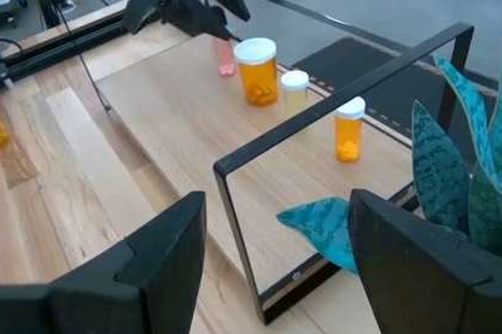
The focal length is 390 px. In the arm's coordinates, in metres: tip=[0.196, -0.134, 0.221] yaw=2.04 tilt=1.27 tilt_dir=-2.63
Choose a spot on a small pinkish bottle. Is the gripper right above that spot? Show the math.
Small pinkish bottle: pixel (222, 58)
Going straight down, the gripper lands: below the picture
Gap right in the picture: about -0.059 m
Gap up in the picture: about 0.384 m
Picture right, in the arm's axes = (cos(yaw), sin(yaw)) = (cos(2.04), sin(2.04)) = (-0.452, 0.892)
Picture up, in the arm's axes = (-sin(yaw), cos(yaw)) = (-0.892, -0.452)
Move = gap right * picture right + gap up * picture up = -0.059 * (-0.452, 0.892) + 0.384 * (-0.892, -0.452) = (-0.316, -0.226) m
Target = tip + move = (0.196, -0.134) + (-0.316, -0.226) = (-0.120, -0.360) m
Length of the move = sqrt((-0.316)^2 + (-0.226)^2) = 0.388 m
Lined up (within 0.02 m)? 0.388 >= 0.02, so no
